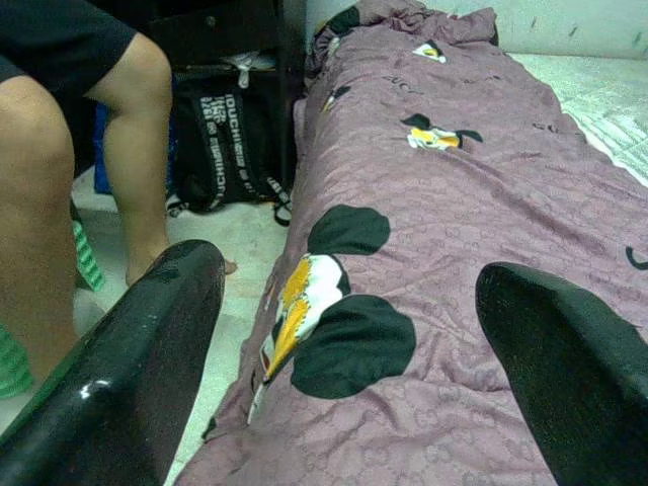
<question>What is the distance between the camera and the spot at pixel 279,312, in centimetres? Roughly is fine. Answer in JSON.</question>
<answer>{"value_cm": 44}</answer>
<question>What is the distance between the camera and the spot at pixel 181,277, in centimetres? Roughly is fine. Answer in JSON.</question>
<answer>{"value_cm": 8}</answer>
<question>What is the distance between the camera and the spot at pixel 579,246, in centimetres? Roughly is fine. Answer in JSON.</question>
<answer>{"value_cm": 41}</answer>
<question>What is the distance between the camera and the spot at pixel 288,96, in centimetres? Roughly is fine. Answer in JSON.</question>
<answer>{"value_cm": 107}</answer>
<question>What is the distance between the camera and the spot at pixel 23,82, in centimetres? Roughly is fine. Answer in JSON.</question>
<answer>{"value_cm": 45}</answer>
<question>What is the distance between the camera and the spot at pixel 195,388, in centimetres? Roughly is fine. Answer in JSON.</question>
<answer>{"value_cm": 8}</answer>
